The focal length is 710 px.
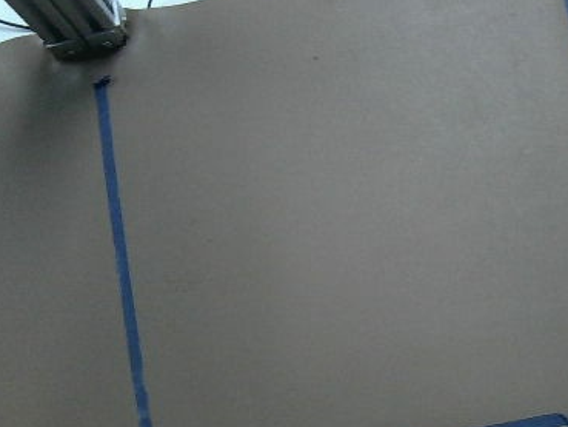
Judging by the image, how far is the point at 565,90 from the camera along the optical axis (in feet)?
1.844

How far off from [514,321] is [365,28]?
10.71 inches

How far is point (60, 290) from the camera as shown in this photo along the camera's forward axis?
59.0 centimetres

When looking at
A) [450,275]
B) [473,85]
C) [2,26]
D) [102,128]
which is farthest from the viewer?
[2,26]

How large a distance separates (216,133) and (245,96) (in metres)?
0.040

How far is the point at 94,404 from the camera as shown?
0.559 m

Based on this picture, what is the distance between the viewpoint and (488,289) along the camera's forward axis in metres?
0.529

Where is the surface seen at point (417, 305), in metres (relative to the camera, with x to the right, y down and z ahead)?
(0.102, 0.071, 0.536)

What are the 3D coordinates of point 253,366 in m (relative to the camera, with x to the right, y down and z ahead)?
(-0.024, 0.118, 0.545)

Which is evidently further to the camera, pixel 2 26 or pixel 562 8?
pixel 2 26

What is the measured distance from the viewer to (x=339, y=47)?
1.992 ft

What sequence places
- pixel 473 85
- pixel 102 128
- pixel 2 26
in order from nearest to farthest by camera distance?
pixel 473 85
pixel 102 128
pixel 2 26

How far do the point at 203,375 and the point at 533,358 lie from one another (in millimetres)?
251

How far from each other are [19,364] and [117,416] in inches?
3.70

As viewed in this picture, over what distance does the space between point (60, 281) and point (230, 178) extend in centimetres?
16.1

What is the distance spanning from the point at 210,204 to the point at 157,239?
51 mm

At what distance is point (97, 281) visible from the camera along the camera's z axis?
1.927ft

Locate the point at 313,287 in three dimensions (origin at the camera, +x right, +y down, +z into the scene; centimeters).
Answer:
(2.3, 5.8, 55.4)

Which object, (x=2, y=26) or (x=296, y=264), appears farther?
(x=2, y=26)

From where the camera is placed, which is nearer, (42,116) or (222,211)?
(222,211)

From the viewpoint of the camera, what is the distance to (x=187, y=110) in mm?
615

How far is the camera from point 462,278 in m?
0.535

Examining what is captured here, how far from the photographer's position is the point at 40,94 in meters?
0.643
